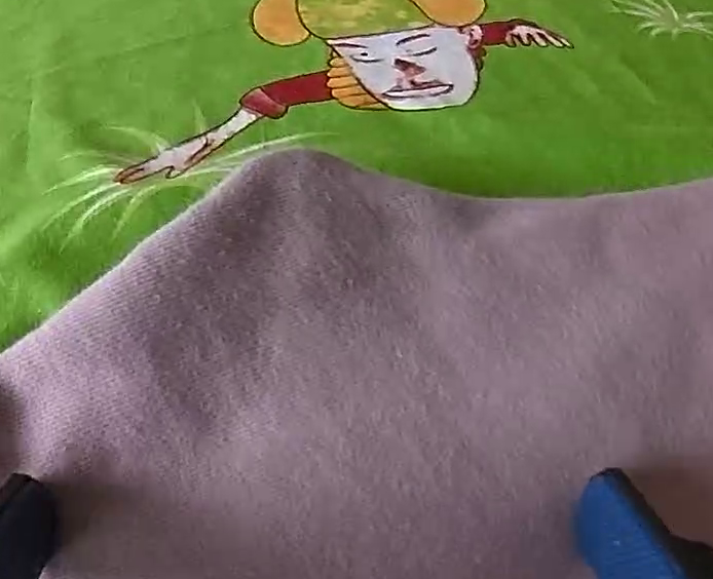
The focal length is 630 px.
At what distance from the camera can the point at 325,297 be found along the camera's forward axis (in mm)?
125

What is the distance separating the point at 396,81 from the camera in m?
0.20

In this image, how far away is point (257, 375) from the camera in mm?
115

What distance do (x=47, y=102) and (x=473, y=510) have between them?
184mm

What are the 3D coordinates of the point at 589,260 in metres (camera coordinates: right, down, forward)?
(0.053, -0.007, 0.138)

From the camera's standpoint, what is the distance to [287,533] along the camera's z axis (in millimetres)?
100

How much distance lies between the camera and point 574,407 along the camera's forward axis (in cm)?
11.7

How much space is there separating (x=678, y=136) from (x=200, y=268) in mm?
164

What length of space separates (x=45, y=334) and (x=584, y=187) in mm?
143

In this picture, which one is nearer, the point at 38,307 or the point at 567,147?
the point at 38,307

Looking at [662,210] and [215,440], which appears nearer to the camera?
[215,440]

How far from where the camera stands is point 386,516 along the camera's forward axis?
10.3cm

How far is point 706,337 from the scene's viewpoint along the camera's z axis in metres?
0.13

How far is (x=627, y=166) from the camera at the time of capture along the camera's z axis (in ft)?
0.58

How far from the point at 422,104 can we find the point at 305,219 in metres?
0.08

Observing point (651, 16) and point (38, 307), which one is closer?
point (38, 307)

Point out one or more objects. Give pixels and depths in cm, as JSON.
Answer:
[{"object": "green cartoon sheet", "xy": [11, 122], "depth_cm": 18.6}, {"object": "mauve knit pants", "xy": [423, 409], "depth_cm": 11.4}]

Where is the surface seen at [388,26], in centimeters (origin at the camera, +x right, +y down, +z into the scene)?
(1.3, -9.9, 22.4)
